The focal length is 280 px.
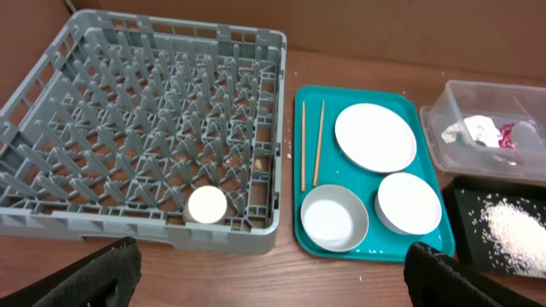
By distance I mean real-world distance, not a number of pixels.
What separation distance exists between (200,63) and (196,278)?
49.1 centimetres

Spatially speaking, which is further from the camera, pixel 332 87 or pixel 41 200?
pixel 332 87

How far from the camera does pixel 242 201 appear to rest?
0.47m

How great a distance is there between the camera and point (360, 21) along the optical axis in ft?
2.31

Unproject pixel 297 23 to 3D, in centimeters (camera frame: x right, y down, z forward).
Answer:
(6.2, -34.3, 72.3)

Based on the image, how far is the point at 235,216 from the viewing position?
1.658 ft

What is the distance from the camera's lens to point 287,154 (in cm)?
59.7

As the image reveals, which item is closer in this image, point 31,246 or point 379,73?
point 31,246

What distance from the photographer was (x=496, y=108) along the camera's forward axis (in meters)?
0.69

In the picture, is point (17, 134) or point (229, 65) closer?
point (17, 134)

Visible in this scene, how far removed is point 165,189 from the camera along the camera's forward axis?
0.52 metres

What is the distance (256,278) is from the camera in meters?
0.46

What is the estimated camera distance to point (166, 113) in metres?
0.58

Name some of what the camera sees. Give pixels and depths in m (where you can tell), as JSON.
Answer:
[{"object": "white napkin", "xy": [472, 129]}, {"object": "red-and-silver wrapper", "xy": [508, 135], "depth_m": 0.644}]

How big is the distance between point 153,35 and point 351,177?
1.882 feet

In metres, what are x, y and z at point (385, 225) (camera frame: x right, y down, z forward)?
(0.213, 0.136, 0.528)

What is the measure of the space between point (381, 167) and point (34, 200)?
656mm

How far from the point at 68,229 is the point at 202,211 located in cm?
21.8
